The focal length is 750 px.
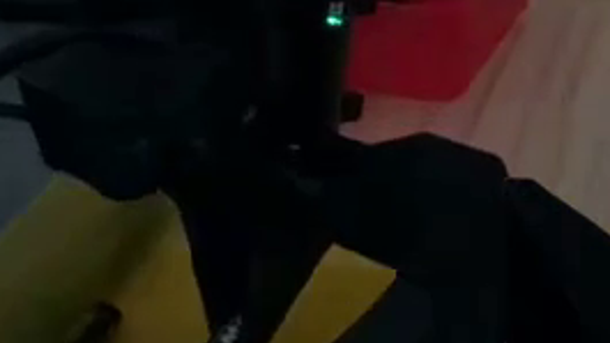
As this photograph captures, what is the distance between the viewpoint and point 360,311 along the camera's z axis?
12.94 inches

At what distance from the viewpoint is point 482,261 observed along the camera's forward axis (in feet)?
0.253

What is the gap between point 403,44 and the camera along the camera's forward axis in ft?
1.469

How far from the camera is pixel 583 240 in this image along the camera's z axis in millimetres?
81

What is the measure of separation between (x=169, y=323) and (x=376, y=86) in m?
0.205

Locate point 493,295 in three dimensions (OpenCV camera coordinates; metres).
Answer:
(0.018, 0.012, 0.070)

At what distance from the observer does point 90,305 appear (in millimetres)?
354

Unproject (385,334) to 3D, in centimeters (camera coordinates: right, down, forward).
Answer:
(0.7, 1.4, 6.5)

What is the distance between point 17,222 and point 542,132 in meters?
0.267

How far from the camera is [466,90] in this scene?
464 mm

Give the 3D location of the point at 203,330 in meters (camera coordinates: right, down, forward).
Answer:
(-0.041, 0.066, 0.336)

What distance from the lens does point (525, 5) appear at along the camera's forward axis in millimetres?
544

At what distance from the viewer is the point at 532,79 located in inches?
18.18

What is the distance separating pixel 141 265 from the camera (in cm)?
37.4

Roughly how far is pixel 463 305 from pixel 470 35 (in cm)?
40.0
